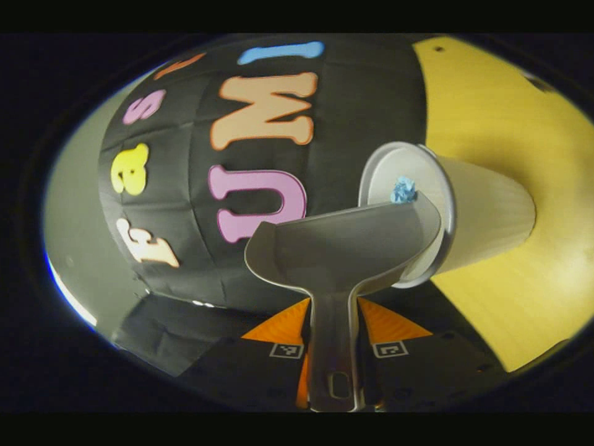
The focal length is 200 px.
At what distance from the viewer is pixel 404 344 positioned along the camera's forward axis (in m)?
0.058

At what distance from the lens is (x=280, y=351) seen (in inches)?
2.56

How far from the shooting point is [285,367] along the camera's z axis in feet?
0.177

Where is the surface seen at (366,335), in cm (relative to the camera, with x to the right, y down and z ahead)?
(3.0, 6.1, 7.6)

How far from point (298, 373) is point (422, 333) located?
0.062 m

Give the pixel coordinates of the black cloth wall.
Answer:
(361, 105)

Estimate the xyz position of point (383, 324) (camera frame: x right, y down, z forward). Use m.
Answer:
(0.043, 0.061, 0.083)

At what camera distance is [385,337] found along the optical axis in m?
0.069

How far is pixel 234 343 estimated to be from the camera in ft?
0.229

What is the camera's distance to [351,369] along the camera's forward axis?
0.065 metres

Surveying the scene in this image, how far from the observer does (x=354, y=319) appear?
0.088m

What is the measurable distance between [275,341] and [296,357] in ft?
0.057

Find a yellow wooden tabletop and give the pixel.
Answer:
(534, 186)

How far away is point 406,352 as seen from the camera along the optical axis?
5.2 centimetres

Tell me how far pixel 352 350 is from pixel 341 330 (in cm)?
1.5
